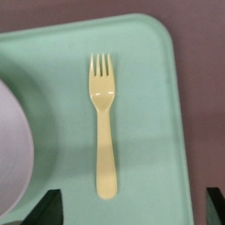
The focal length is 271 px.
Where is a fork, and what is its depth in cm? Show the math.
Pixel: (103, 128)
Opposite edges: (100, 54), (109, 199)
Span in the image = √((109 − 100)² + (199 − 54)²) = 145 px
True span ≈ 15.9 cm
Distance = focal length × true span ÷ span in the image = 271 × 15.9 ÷ 145 = 29.7 cm
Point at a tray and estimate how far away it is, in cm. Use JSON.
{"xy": [150, 139], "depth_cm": 28.5}
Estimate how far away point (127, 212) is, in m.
0.305
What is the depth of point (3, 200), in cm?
27.8
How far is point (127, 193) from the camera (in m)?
0.300
